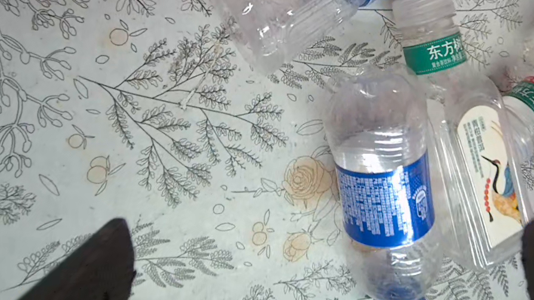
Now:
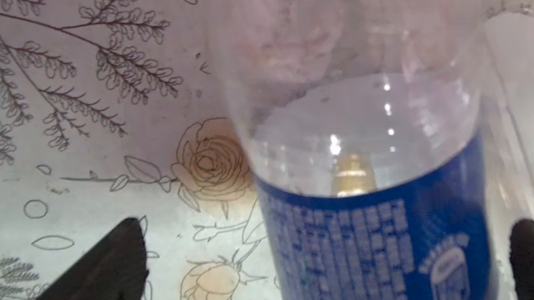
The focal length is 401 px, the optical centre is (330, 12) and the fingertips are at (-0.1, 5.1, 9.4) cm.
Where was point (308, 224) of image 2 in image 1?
[373, 184]
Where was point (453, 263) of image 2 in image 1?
[422, 196]
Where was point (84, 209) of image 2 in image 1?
[240, 207]
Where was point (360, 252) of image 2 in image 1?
[393, 192]
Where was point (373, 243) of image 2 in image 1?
[397, 188]
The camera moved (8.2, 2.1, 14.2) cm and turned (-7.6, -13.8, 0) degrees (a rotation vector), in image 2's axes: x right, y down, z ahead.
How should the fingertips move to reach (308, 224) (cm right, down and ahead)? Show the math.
Match in image 1: (373, 184)
Lens distortion: small
Without the rotation = (373, 184) rotated by (7.6, 13.8, 0) degrees = (471, 131)
Parallax in x = 471 − 308 = 163 px
Pixels from centre = 471 − 330 = 141 px
Depth = (focal length × move right − pixels from centre × move ahead) / parallax = (401 × 8.2 − 141 × 14.2) / 163 = (3288.2 − 2002.2) / 163 = 1286 / 163 = 7.9 cm
Right of the camera ≈ -0.4 cm
Down from the camera ≈ 3.9 cm
From the fingertips = (right, down, depth) − fingertips = (-0.4, 3.9, 7.9) − (-0.1, 5.1, 9.4) = (-0.3, -1.2, -1.5) cm
Between the fingers? maybe
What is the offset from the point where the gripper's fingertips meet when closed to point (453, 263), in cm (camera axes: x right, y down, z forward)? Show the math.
Match in image 1: (422, 196)
Lens distortion: small, but non-square pixels can throw off triangulation
Depth by eye ≈ 8.2 cm
Right of the camera ≈ 2.5 cm
Down from the camera ≈ 4.8 cm
From the fingertips = (right, down, depth) − fingertips = (2.5, 4.8, 8.2) − (-0.1, 5.1, 9.4) = (2.6, -0.3, -1.2) cm
Between the fingers? maybe
